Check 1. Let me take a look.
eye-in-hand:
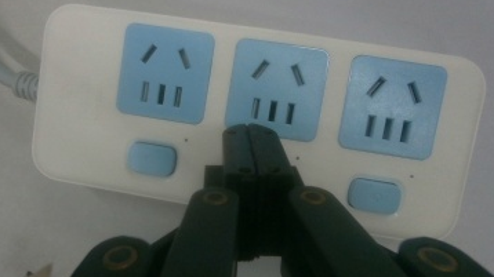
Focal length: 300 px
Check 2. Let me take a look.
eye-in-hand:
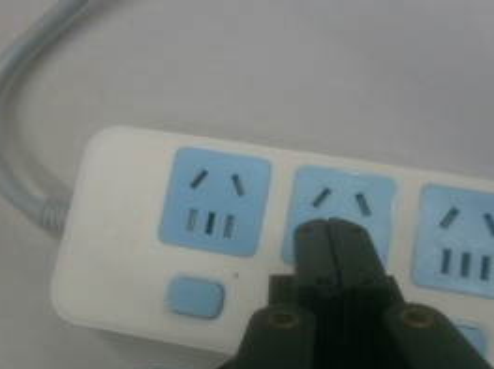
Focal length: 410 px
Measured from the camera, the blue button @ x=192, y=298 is 0.131 meters away.
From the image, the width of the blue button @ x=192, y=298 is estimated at 0.012 meters.
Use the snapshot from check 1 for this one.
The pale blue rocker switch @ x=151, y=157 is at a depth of 0.113 meters.
